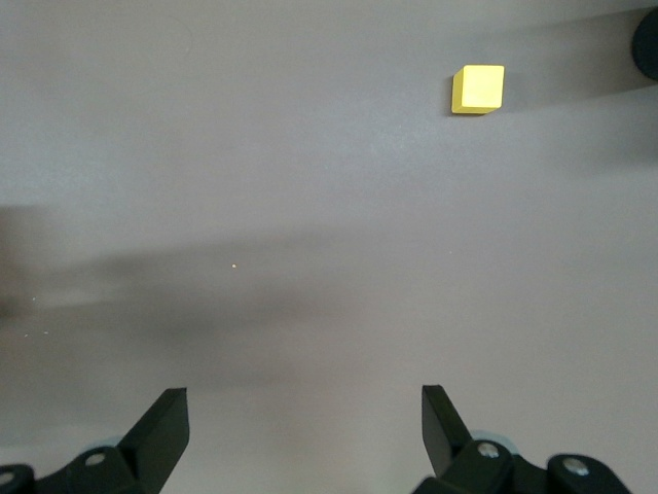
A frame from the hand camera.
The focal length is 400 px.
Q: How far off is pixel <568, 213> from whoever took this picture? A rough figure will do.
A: Pixel <568, 213> sits about 55 cm away.
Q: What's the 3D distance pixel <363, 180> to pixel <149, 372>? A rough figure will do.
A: About 44 cm, straight-line.
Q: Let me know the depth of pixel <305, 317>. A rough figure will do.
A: It's 59 cm away.
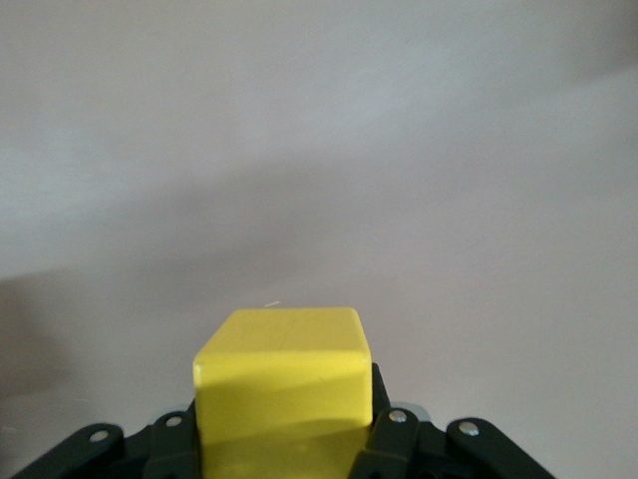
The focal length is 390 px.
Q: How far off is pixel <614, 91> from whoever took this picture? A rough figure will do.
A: Pixel <614, 91> sits about 44 cm away.
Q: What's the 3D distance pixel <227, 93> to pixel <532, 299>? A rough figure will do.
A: About 47 cm, straight-line.
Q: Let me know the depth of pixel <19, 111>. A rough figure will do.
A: It's 45 cm away.
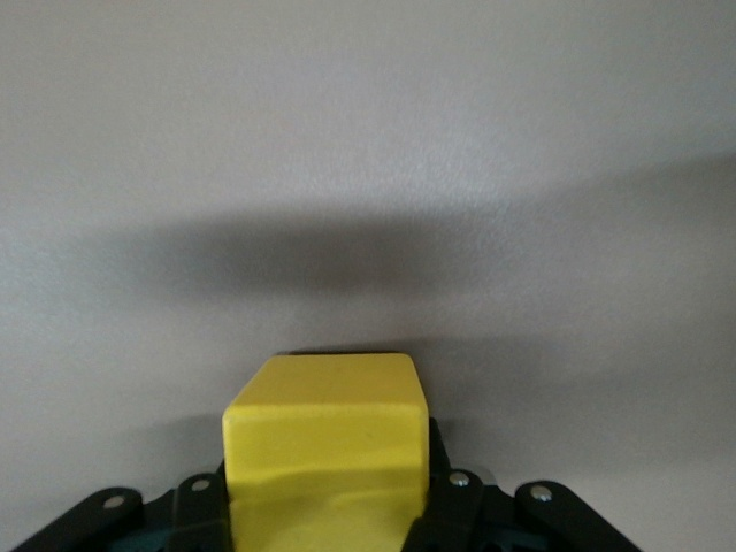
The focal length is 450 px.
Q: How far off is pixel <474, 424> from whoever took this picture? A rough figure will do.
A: Pixel <474, 424> sits about 16 cm away.
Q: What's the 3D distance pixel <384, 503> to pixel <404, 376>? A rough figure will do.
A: About 4 cm, straight-line.
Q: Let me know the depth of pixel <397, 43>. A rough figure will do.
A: It's 15 cm away.
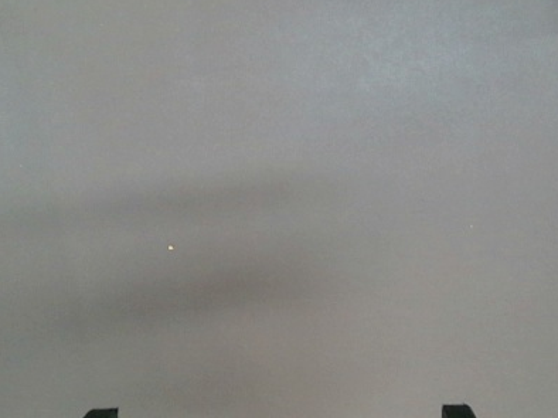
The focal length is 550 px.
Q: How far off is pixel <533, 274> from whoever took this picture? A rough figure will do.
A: Pixel <533, 274> sits about 56 cm away.
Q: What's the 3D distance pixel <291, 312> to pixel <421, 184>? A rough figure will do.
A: About 19 cm, straight-line.
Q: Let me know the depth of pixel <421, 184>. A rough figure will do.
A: It's 55 cm away.
